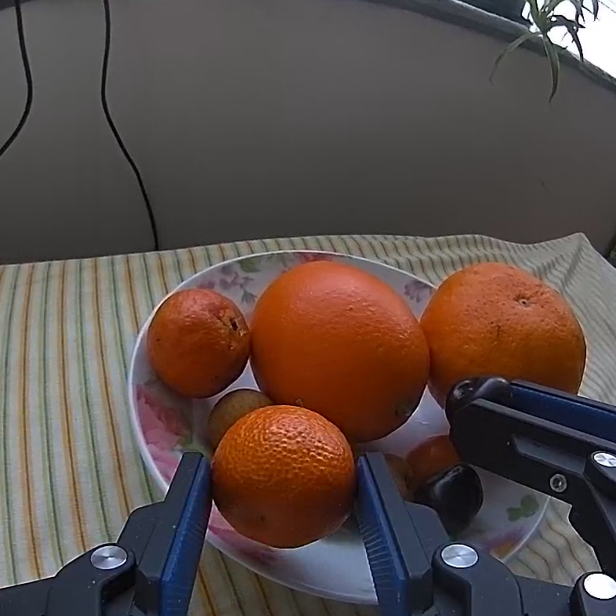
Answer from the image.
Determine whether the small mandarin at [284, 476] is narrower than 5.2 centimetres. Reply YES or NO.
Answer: YES.
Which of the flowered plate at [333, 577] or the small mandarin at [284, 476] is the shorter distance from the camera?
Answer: The small mandarin.
